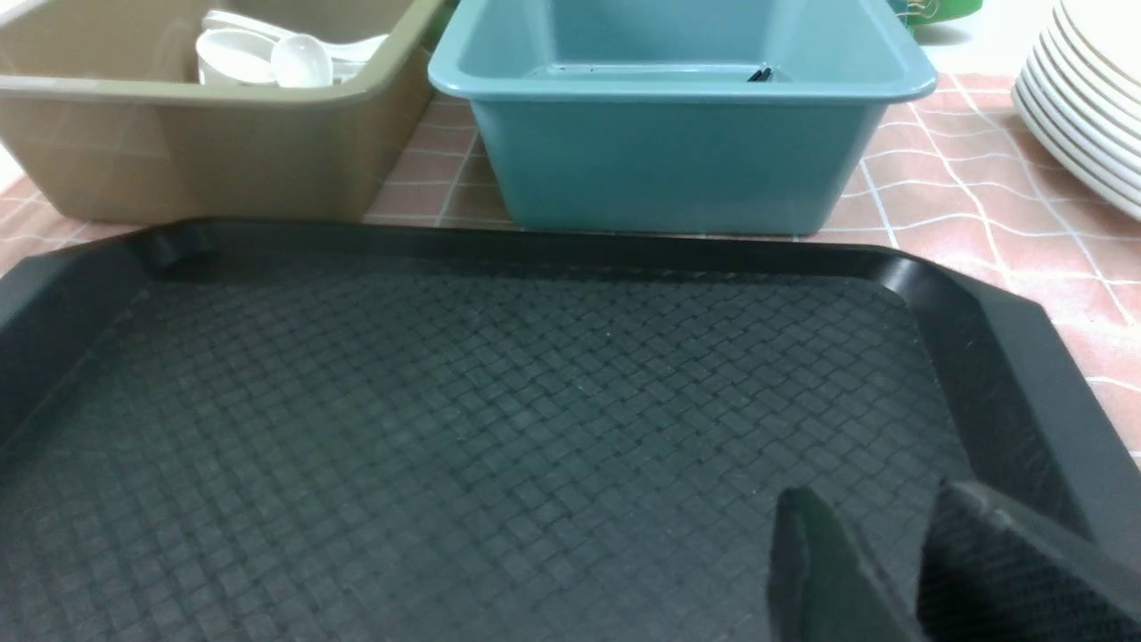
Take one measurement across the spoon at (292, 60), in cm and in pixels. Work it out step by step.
True size ≈ 4.4 cm
Edges: (270, 60), (332, 60)
Apparent size = 332 − 270 = 62 px
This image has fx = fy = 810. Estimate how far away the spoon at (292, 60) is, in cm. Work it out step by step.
Depth = focal length × true size / apparent size = 810 × 4.4 / 62 = 57.5 cm
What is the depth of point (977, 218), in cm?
44.9
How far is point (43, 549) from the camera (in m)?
0.280
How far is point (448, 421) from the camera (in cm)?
32.8
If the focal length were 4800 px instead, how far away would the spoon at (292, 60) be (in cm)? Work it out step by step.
Depth = focal length × true size / apparent size = 4800 × 4.4 / 62 = 340.6 cm
